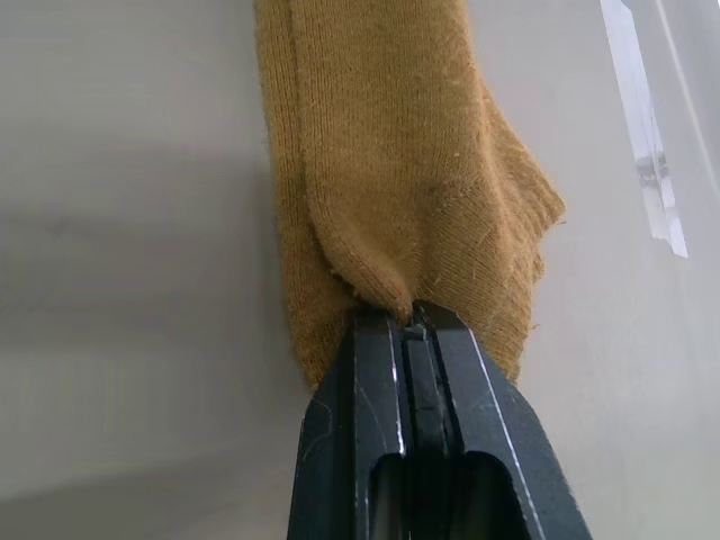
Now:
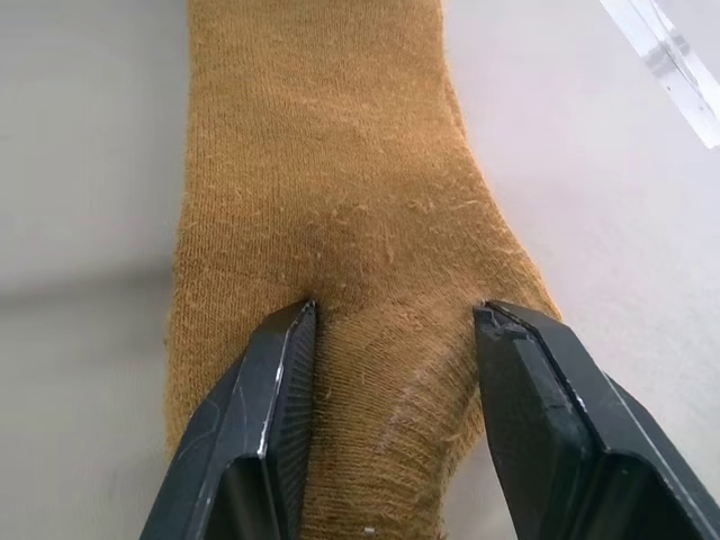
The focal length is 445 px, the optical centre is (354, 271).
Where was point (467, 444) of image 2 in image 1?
hidden
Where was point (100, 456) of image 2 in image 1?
[79, 204]
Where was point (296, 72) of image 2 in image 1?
out of view
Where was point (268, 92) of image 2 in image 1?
out of view
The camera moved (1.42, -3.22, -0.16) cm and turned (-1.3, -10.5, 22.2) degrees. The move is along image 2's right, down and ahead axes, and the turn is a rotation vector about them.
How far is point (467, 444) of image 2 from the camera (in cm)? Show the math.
Same point in image 1: hidden, so can't triangulate
Estimated depth ≈ 9.2 cm
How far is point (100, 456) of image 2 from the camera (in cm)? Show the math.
Same point in image 1: (79, 204)
Lens distortion: small
Without the rotation = (79, 204) rotated by (1.3, 10.5, -22.2) degrees = (173, 285)
Parallax in y = 285 − 456 = -171 px
Pixels from centre = 285 − 271 = 14 px
Depth = (focal length × move down − pixels from centre × move ahead) ÷ parallax = (445 × (-3.22) − 14 × (-0.16)) ÷ (-171) = (-1432.9 − (-2.24)) ÷ (-171) = -1430.66 ÷ (-171) = 8.4 cm
